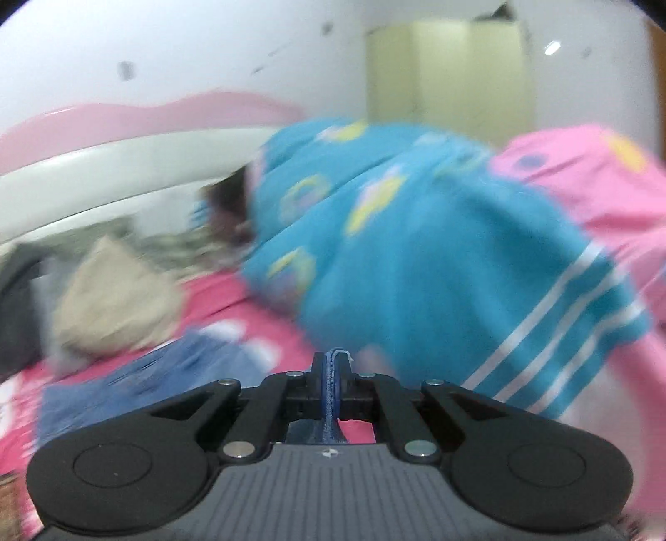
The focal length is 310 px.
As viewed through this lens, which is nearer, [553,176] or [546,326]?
[546,326]

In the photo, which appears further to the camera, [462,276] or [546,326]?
[462,276]

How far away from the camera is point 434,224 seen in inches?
9.69

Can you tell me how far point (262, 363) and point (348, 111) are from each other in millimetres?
1700

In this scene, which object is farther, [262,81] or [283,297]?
[262,81]

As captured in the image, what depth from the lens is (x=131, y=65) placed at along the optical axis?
0.697 m

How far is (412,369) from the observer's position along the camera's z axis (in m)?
0.265

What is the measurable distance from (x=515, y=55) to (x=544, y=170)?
162.3 cm

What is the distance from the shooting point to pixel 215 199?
952 mm

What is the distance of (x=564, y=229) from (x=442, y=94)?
1.828 meters

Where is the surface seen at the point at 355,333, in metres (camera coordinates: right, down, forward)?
(0.022, 0.045, 0.332)

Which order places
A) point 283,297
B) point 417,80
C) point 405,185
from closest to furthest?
1. point 405,185
2. point 283,297
3. point 417,80

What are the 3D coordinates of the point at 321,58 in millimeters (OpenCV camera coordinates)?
(-73, -1298, 1375)

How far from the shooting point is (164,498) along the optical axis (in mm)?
38

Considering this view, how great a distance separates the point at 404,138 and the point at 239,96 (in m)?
0.847

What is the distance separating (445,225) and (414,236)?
36 mm

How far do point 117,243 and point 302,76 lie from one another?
51.69 inches

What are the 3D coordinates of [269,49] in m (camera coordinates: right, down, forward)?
(-0.311, -1.148, 1.118)

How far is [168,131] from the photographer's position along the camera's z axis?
86.8cm

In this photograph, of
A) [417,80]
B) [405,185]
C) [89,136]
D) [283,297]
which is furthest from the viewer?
[417,80]

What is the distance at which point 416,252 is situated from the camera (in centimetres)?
26.2

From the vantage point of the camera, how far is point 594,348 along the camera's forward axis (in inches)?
5.87

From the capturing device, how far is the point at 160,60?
2.544ft
